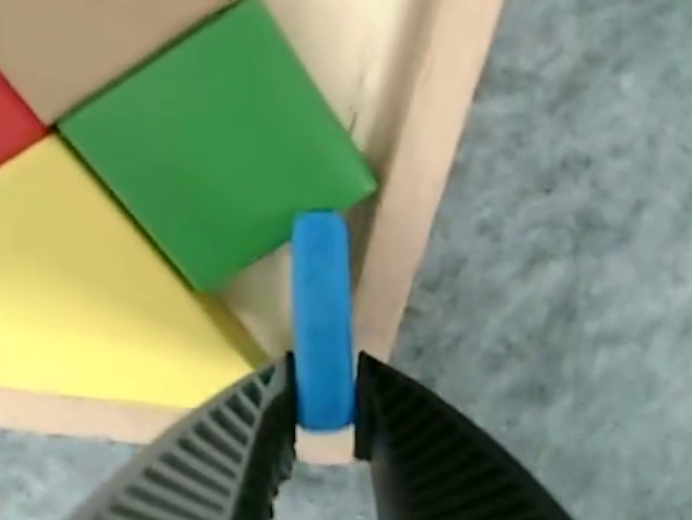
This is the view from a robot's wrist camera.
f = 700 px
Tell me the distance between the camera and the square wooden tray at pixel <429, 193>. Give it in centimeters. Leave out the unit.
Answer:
10.3
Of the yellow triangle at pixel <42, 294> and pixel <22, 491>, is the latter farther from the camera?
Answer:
Yes.
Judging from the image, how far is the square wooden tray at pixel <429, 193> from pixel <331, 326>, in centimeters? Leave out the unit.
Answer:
2.5
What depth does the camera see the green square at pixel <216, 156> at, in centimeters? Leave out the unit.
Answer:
9.8
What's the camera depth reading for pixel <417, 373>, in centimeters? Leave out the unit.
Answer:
13.5
